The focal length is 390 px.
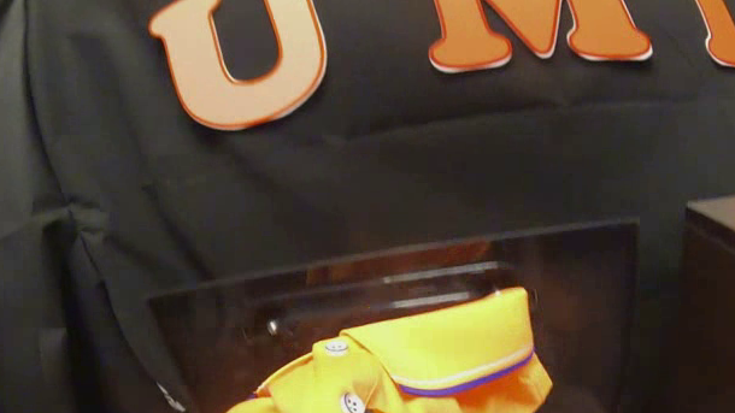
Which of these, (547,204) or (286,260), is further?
(286,260)

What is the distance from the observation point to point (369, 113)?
1.913 ft

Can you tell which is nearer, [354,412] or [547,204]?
[354,412]

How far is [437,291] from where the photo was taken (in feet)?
0.83

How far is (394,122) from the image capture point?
0.58 meters

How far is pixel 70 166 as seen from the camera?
1.924ft

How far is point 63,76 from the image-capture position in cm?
58.0

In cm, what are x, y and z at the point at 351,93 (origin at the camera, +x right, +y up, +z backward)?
(-2.2, 19.8, -57.9)

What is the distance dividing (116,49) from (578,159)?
852 mm

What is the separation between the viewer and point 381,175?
607 millimetres

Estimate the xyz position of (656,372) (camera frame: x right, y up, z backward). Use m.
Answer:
(0.611, -0.359, -0.582)

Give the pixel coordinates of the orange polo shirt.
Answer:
(392, 385)

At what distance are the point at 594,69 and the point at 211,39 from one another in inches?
24.07

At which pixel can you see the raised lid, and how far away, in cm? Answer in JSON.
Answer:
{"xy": [404, 289], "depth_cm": 25.7}

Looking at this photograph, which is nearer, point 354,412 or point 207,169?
point 354,412

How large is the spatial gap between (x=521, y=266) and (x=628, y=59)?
0.50 metres

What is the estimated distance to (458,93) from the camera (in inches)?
21.69

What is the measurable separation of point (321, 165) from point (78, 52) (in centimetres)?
59.3

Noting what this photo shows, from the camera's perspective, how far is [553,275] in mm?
257
